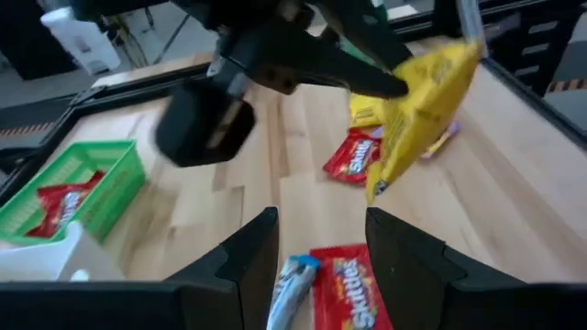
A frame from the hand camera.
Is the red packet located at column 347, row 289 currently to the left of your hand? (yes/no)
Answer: No.
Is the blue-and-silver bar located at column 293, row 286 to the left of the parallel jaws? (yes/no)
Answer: Yes.
